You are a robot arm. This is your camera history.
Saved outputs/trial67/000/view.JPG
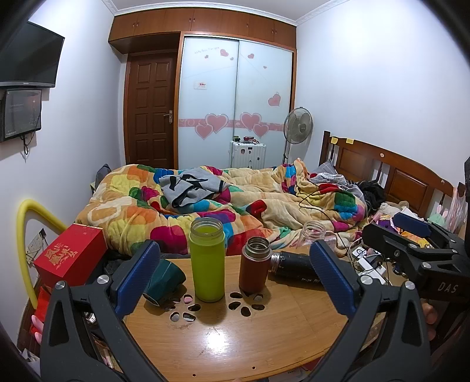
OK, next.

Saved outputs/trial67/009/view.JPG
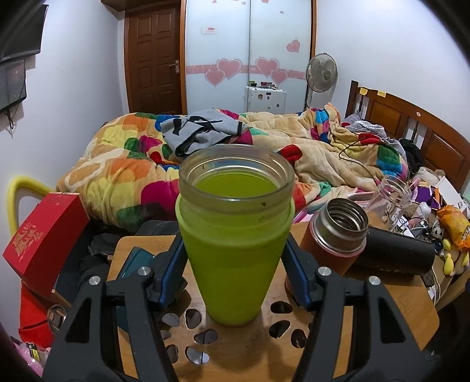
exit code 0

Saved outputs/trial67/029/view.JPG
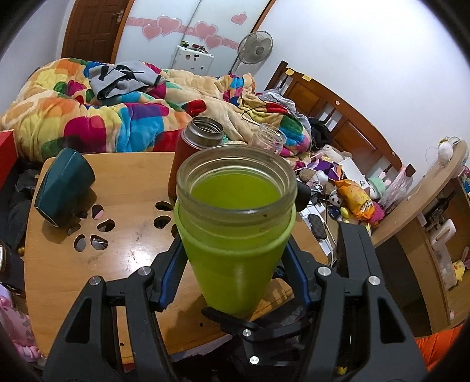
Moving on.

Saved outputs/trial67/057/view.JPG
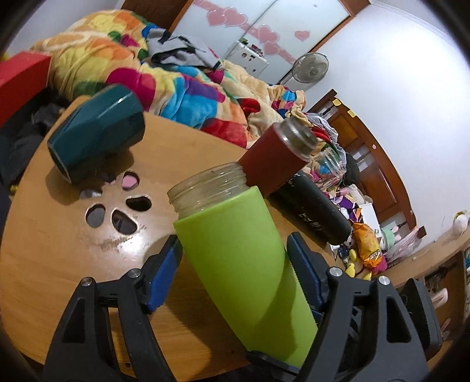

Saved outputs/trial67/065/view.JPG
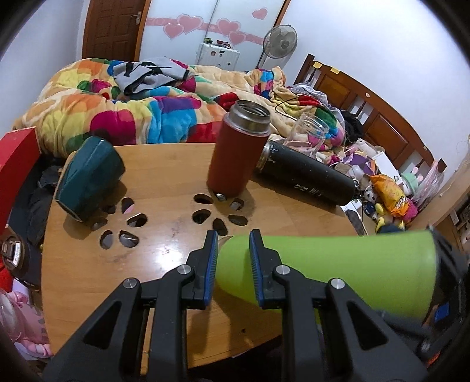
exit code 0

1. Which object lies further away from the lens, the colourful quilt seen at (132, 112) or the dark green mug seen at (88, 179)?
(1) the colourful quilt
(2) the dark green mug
1
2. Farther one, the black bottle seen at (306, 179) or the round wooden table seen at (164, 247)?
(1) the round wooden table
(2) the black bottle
2
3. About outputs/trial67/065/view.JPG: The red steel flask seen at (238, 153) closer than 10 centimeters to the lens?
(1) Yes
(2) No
2
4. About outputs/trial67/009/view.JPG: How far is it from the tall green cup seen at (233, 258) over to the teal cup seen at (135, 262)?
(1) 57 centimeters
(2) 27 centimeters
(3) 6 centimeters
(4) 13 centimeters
4
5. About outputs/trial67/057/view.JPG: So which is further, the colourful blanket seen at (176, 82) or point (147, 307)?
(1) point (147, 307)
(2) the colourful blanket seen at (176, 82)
2
